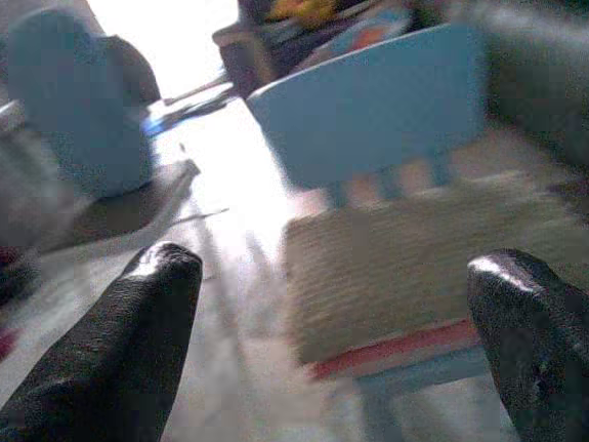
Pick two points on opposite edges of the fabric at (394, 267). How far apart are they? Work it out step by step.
Real size ≈ 43.1 cm
Edges: (288, 296), (575, 219)
Size in pixels = √((575 - 288)² + (296 - 219)²) = 297 px
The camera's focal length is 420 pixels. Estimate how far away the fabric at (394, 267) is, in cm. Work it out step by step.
Depth = focal length × real size / size in pixels = 420 × 43.1 / 297 = 60.9 cm
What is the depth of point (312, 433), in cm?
90.0
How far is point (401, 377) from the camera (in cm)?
61.8
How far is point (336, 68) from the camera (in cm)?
64.6
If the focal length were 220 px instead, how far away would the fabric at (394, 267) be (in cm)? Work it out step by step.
Depth = focal length × real size / size in pixels = 220 × 43.1 / 297 = 31.9 cm
